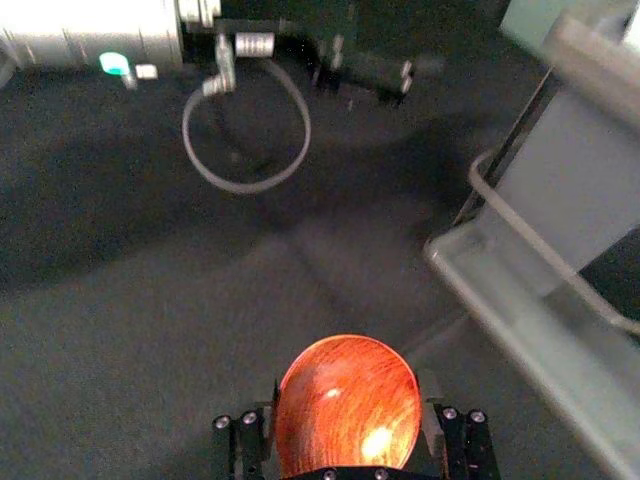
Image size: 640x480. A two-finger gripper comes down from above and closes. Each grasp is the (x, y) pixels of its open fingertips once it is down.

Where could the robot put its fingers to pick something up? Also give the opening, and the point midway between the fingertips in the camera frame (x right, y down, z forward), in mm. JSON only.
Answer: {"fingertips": [[191, 172], [194, 111]], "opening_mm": 65, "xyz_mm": [-98, -78, 305]}

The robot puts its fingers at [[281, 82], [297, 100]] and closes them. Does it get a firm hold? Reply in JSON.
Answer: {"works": false, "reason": "too_narrow"}

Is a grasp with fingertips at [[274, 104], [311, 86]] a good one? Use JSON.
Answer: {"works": true}

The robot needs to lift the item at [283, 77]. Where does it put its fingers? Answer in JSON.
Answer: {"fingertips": [[268, 89], [303, 76]]}

